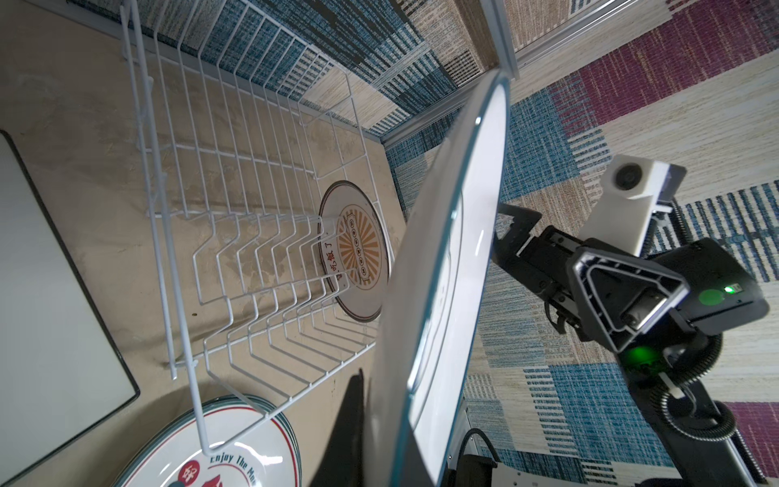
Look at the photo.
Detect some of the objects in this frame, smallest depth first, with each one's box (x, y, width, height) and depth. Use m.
round plate with orange pattern: [319, 181, 71, 141]; 0.429 m
white wire dish rack: [120, 0, 269, 455]; 0.435 m

